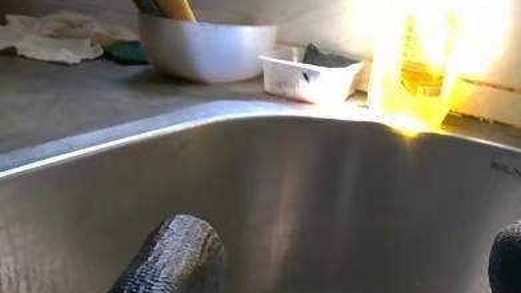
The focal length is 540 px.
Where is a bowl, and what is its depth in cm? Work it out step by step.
Position in the image: (212, 49)
Opposite edges: (143, 47), (272, 47)
Span in pixels = 272 - 143 = 129 px
Physical span ~ 11.6 cm
Depth = focal length * physical span / span in pixels = 540 * 11.6 / 129 = 48.6 cm
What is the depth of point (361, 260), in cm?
47.0
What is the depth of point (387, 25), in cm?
42.6
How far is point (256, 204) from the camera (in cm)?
42.8
